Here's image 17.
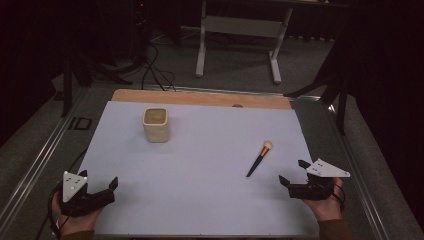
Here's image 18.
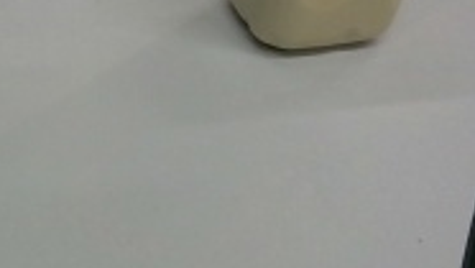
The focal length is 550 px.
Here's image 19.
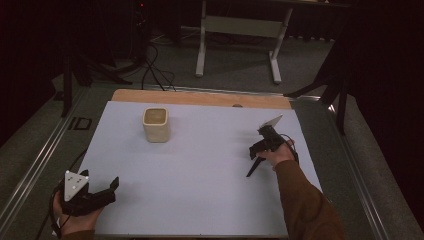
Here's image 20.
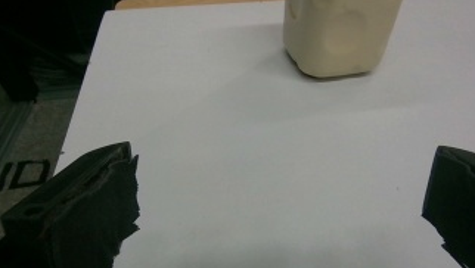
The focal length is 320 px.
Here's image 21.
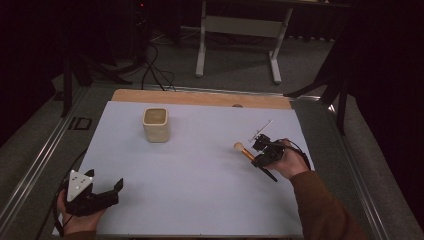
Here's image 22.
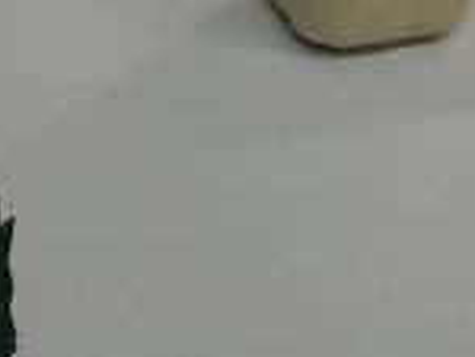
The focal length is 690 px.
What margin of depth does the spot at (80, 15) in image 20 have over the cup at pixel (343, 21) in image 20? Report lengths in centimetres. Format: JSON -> {"result_cm": 100.6}
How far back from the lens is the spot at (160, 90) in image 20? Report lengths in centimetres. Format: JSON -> {"result_cm": 28.3}
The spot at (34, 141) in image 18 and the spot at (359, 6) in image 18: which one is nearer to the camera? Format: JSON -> {"result": "spot at (34, 141) in image 18"}
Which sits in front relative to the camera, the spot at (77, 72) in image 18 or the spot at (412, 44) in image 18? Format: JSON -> {"result": "spot at (77, 72) in image 18"}
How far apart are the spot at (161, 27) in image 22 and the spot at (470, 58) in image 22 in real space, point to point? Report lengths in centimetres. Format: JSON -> {"result_cm": 13.4}
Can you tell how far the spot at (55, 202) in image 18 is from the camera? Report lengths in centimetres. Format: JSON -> {"result_cm": 20.9}
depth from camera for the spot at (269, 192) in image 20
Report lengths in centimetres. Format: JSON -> {"result_cm": 20.1}
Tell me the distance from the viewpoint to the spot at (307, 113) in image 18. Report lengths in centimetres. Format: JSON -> {"result_cm": 26.8}
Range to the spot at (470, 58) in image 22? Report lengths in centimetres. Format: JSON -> {"result_cm": 29.1}
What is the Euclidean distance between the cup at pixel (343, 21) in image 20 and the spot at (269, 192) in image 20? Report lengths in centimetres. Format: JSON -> {"result_cm": 14.6}
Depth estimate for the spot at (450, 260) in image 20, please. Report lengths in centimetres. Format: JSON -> {"result_cm": 16.5}
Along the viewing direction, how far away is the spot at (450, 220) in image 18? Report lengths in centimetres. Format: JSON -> {"result_cm": 22.7}
